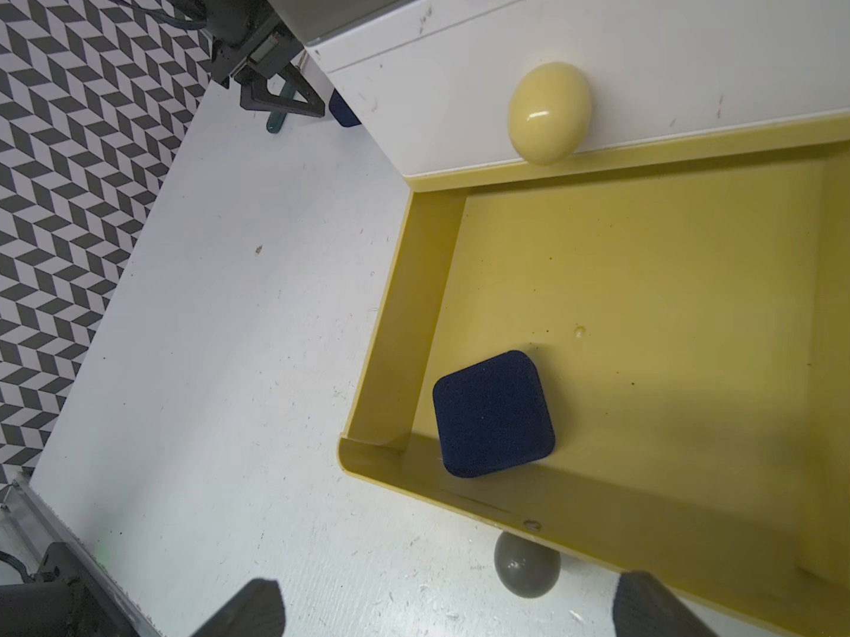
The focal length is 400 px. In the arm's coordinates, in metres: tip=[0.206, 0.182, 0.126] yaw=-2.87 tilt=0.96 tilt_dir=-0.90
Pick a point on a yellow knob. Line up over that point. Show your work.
Yellow knob: pixel (548, 110)
Where the gripper would land: (535, 572)
Error right in the image ≈ 0.038 m
Error up in the image ≈ 0.134 m
Image right, in the arm's axes = (cos(yaw), sin(yaw)) = (cos(-2.87), sin(-2.87)) = (-0.963, -0.268)
Image up, in the arm's axes = (-sin(yaw), cos(yaw)) = (0.268, -0.963)
Move = error right × image right + error up × image up = 0.038 × (-0.963, -0.268) + 0.134 × (0.268, -0.963) = (-0.001, -0.139) m
Target = tip + move = (0.206, 0.182) + (-0.001, -0.139) = (0.205, 0.043) m
Distance to move = √((-0.001)² + (-0.139)²) = 0.139 m
Lined up to begin with (within 0.02 m)? 0.139 ≥ 0.02, so no
